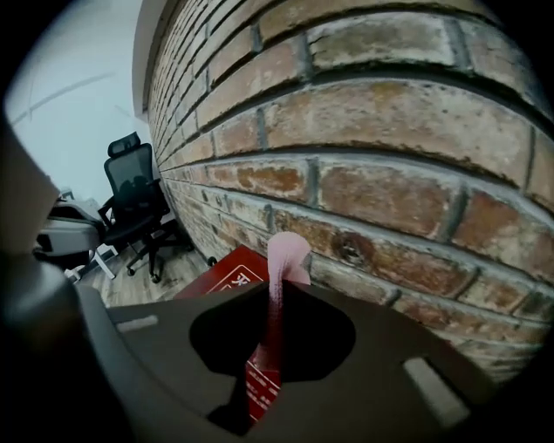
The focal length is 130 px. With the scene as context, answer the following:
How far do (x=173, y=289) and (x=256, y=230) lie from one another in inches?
37.76

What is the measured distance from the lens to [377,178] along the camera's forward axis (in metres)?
0.082

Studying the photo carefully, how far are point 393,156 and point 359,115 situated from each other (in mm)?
38

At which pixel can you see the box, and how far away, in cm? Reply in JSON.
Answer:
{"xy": [227, 277], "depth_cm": 19.0}

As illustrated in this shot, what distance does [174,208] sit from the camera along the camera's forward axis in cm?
114.2

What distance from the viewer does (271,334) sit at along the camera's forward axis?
9.4 centimetres

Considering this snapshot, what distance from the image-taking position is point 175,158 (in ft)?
1.332

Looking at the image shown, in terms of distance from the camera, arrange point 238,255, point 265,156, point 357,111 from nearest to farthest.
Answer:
point 357,111
point 265,156
point 238,255

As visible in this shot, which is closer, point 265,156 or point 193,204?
point 265,156

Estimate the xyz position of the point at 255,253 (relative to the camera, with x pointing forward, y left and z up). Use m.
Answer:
(0.227, 0.038, -0.056)

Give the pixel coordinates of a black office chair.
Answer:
(139,200)

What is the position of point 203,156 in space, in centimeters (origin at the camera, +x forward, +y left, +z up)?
(23.9, 15.4, 13.6)

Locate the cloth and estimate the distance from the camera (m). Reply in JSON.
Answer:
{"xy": [285, 251], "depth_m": 0.113}

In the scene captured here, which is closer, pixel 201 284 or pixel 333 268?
pixel 333 268

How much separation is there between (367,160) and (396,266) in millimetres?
101

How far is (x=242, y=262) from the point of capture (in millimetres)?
213

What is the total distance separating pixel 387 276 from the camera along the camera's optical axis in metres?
0.106

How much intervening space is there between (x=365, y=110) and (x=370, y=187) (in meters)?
0.058

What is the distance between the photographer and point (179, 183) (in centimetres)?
51.5

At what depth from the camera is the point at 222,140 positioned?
17.9 centimetres
